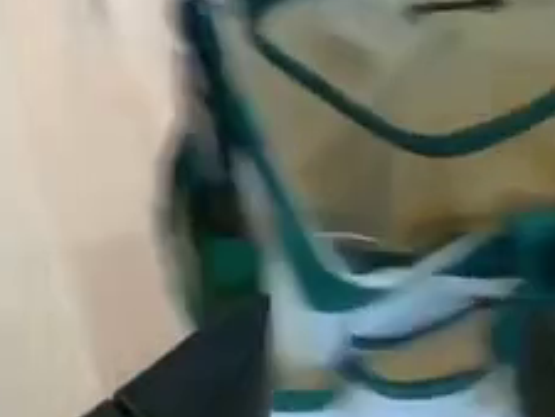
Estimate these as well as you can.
Pixel [53, 87] is how far from the camera?
Answer:
34.9 cm
Distance, pixel [92, 164] to pixel [131, 6]?
Answer:
8.9 cm
Which one's nearer, pixel [65, 302] or pixel [94, 90]?
Answer:
pixel [65, 302]
